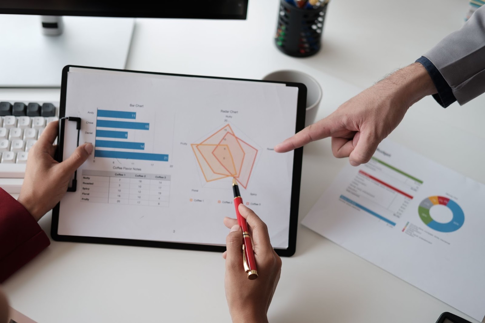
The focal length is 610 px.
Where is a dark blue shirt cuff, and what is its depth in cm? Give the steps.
Pixel: (439, 83)
Edge pixels: (423, 56), (449, 104)
Apparent size = sqrt((449 - 423)**2 + (104 - 56)**2) = 55 px
Physical size ~ 7.5 cm
Distance from the camera = focal length * physical size / apparent size = 610 * 7.5 / 55 = 83.2 cm
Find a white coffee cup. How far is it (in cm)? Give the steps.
Pixel: (310, 89)
Edge pixels: (282, 70), (317, 110)
Apparent size = sqrt((317 - 282)**2 + (110 - 70)**2) = 53 px
Physical size ~ 7.4 cm
Distance from the camera = focal length * physical size / apparent size = 610 * 7.4 / 53 = 85.2 cm
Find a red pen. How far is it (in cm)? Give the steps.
Pixel: (246, 236)
Edge pixels: (233, 178), (252, 279)
Apparent size = sqrt((252 - 233)**2 + (279 - 178)**2) = 103 px
Physical size ~ 11.9 cm
Distance from the camera = focal length * physical size / apparent size = 610 * 11.9 / 103 = 70.5 cm
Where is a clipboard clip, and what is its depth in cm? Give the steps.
Pixel: (77, 145)
Edge pixels: (69, 117), (74, 190)
Apparent size = sqrt((74 - 69)**2 + (190 - 117)**2) = 73 px
Physical size ~ 9.7 cm
Distance from the camera = focal length * physical size / apparent size = 610 * 9.7 / 73 = 81.1 cm
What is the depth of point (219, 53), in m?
0.988
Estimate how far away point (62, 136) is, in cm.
80.1
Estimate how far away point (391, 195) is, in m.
0.855
